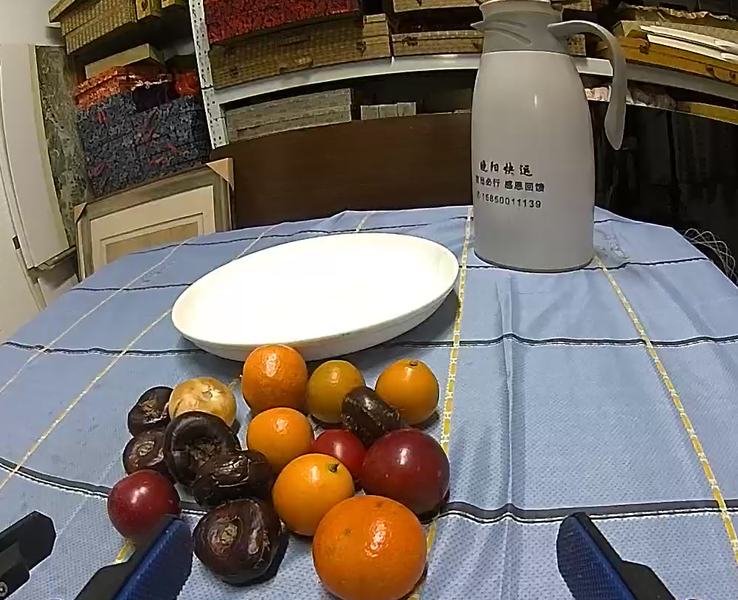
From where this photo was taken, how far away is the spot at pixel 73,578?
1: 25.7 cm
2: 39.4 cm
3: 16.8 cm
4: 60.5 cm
3
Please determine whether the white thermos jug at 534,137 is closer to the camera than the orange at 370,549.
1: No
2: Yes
1
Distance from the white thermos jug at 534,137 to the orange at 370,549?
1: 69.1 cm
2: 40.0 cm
2
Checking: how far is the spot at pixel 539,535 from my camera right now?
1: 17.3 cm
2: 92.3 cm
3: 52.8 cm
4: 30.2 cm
1
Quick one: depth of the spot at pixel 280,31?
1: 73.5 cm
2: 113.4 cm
2
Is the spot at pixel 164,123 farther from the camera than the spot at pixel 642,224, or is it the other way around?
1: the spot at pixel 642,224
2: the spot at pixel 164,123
2
